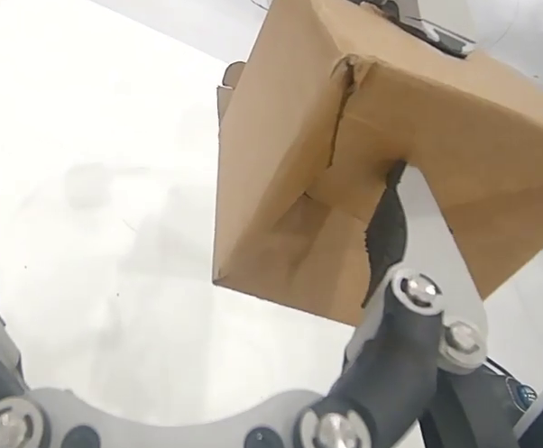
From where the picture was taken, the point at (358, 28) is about 0.113 metres away.
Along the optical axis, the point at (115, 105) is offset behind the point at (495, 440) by 0.366 metres.
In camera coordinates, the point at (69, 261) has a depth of 0.329 metres.
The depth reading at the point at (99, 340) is 0.313 metres.
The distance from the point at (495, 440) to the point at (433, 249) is 0.036 metres.
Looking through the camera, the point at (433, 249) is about 0.102 metres away.
